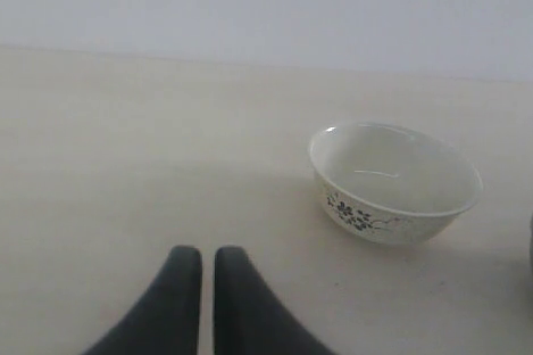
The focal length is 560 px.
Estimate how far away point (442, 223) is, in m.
0.383
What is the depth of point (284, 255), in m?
0.402
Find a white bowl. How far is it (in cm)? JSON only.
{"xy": [393, 184], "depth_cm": 46.8}
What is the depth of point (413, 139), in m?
0.461
